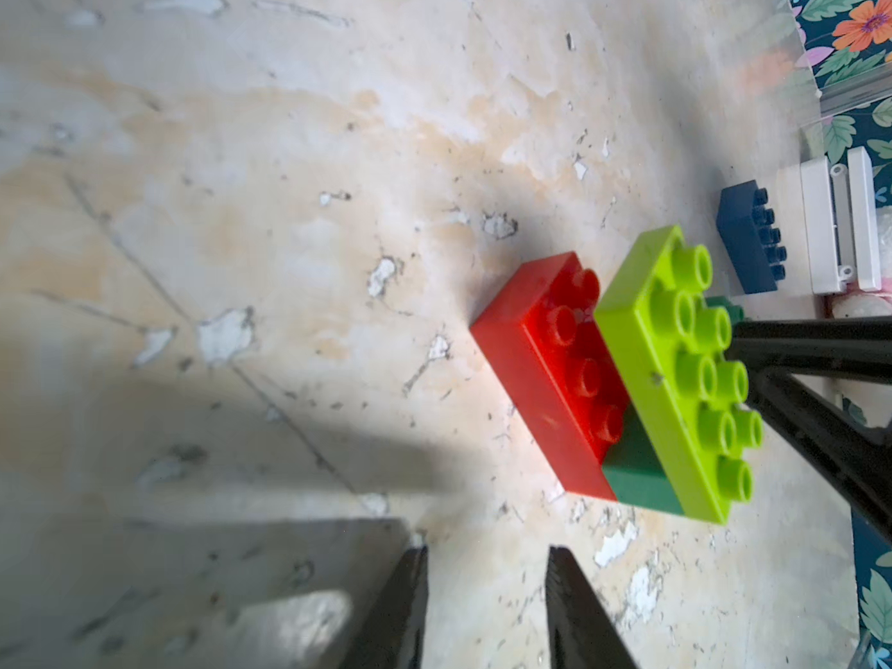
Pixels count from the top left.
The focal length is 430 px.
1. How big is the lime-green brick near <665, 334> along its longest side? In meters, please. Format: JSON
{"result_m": 0.064}
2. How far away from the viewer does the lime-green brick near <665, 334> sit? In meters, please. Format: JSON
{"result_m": 0.087}
